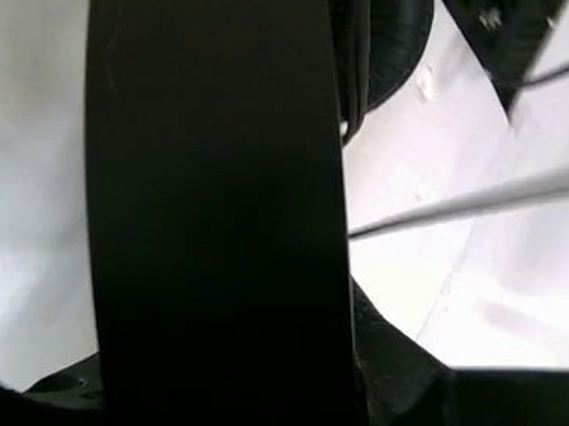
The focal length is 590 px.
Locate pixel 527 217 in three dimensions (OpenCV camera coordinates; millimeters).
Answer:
(183, 3, 438)

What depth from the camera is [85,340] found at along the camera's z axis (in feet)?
0.78

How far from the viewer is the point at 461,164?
0.36m

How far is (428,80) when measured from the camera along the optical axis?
326 millimetres

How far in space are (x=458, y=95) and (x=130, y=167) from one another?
0.32m

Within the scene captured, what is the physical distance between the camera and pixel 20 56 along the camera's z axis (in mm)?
201

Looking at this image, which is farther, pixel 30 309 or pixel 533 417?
pixel 30 309

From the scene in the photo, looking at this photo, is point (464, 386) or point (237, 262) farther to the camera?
point (237, 262)

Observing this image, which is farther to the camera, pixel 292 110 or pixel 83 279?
pixel 83 279

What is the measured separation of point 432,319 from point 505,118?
0.465 ft

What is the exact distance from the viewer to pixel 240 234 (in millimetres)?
59

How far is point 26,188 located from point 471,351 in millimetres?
330

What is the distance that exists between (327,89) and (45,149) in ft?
0.58

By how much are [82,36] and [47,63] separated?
16 millimetres

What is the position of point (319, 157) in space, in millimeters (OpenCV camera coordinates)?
(4, -6, 60)

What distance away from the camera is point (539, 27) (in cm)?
39.5

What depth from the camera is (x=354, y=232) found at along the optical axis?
1.015ft

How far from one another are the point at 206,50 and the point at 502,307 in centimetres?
42.5

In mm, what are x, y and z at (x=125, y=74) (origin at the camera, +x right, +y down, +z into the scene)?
(-16, -14, 61)

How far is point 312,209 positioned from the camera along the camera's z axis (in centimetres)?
6.0

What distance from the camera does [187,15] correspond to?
0.06m

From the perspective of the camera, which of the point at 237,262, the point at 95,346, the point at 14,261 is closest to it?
the point at 237,262

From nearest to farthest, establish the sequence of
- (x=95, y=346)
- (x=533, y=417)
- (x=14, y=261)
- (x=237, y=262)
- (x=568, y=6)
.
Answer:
(x=533, y=417), (x=237, y=262), (x=14, y=261), (x=95, y=346), (x=568, y=6)
